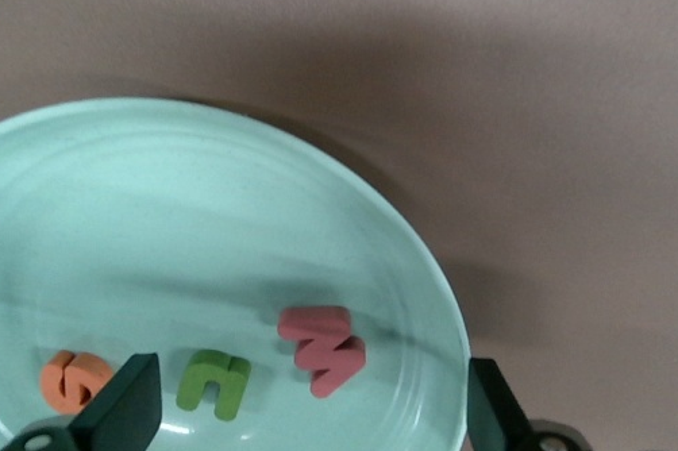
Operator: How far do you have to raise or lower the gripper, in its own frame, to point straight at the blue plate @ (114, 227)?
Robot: 1.6 inches up.
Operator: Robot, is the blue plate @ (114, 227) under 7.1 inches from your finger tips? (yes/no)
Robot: Yes.
